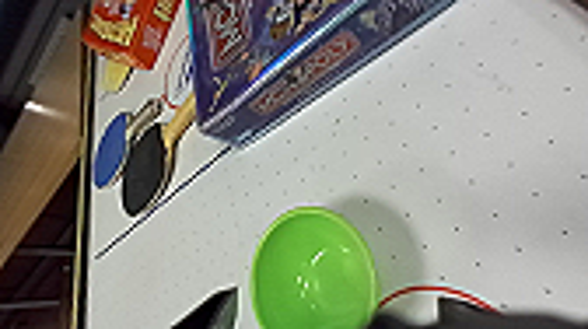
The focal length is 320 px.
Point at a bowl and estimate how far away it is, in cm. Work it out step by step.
Position in the image: (313, 271)
Edges: (253, 267), (372, 267)
Apparent span = 372 - 253 = 119 px
Real span ~ 10.0 cm
Depth = focal length * real span / apparent span = 320 * 10.0 / 119 = 26.9 cm
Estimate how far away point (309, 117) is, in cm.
33.9
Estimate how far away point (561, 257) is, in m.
0.185
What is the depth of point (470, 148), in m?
0.231
